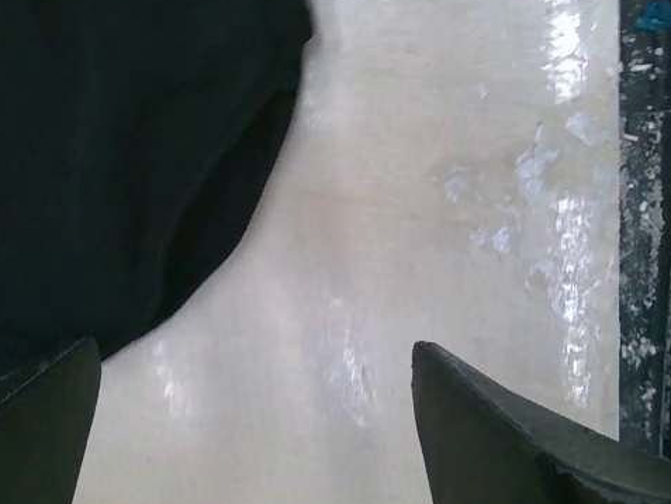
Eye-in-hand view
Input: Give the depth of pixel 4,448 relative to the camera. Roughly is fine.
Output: 92 mm
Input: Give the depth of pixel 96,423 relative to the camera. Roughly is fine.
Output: 245 mm
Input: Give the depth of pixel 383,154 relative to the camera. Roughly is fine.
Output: 213 mm
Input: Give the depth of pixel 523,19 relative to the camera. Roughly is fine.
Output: 200 mm
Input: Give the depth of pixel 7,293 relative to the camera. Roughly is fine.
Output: 221 mm
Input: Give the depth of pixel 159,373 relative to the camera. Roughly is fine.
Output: 238 mm
